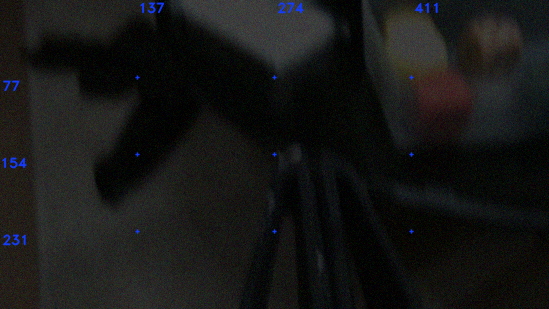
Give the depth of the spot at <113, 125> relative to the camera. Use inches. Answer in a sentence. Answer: Seen from the camera, the spot at <113, 125> lies at a depth of 46.4 inches.
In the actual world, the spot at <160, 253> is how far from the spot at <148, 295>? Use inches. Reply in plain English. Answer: Straight-line distance, the spot at <160, 253> to the spot at <148, 295>: 3.4 inches.
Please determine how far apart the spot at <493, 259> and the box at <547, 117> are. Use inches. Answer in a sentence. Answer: A straight line from the spot at <493, 259> to the box at <547, 117> would be 18.6 inches long.
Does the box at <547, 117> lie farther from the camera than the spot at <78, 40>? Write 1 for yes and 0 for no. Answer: 0
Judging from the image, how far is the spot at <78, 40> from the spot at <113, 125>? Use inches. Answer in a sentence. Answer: Measured in 3D, the distance from the spot at <78, 40> to the spot at <113, 125> is 12.5 inches.
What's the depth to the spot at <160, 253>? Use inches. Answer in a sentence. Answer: The spot at <160, 253> appears at a camera distance of 35.7 inches.
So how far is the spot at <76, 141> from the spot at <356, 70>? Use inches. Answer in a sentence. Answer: The Euclidean distance from the spot at <76, 141> to the spot at <356, 70> measures 31.1 inches.
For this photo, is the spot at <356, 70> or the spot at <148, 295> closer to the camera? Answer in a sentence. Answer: Of the spot at <356, 70> and the spot at <148, 295>, the lower depth value goes to the spot at <356, 70>.
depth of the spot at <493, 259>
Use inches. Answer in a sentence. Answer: The distance from the camera to the spot at <493, 259> is 34.1 inches.
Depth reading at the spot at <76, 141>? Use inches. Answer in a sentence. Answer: Relative to the camera, the spot at <76, 141> sits at a depth of 45.0 inches.
